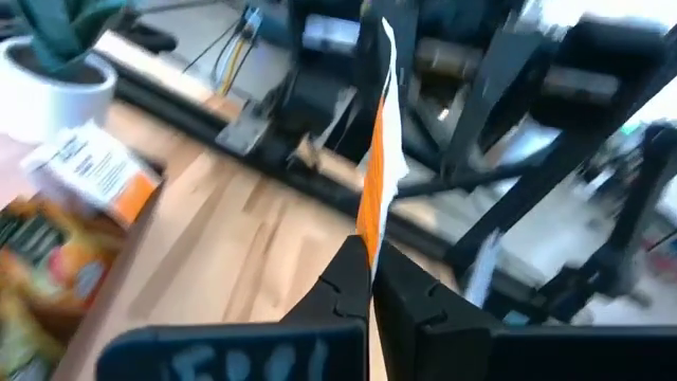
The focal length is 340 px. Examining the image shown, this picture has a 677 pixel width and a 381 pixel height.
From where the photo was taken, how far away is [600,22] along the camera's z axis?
0.513ft

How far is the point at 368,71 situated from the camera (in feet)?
0.635

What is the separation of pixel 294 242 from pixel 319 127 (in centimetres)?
16.4

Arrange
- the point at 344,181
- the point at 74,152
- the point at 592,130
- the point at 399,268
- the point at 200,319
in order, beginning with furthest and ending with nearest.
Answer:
the point at 344,181
the point at 200,319
the point at 74,152
the point at 592,130
the point at 399,268

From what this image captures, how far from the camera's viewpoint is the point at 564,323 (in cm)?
65.3

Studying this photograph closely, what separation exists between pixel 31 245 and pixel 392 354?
0.261 meters

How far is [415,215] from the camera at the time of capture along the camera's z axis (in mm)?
675

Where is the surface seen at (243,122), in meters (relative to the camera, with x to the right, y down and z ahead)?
(-0.162, -0.118, 0.568)

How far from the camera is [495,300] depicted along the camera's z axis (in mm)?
620

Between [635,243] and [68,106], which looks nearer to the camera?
[68,106]

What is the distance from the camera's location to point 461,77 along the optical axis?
0.629ft

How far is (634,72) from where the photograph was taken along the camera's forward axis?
0.528 ft

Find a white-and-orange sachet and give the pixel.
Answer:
(377, 159)

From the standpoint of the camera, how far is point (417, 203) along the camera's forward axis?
72.3cm

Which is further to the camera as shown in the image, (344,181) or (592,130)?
(344,181)

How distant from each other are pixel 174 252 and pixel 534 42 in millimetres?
345

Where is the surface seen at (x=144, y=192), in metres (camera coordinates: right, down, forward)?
(-0.175, -0.001, 0.302)

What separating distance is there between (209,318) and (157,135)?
27.9cm
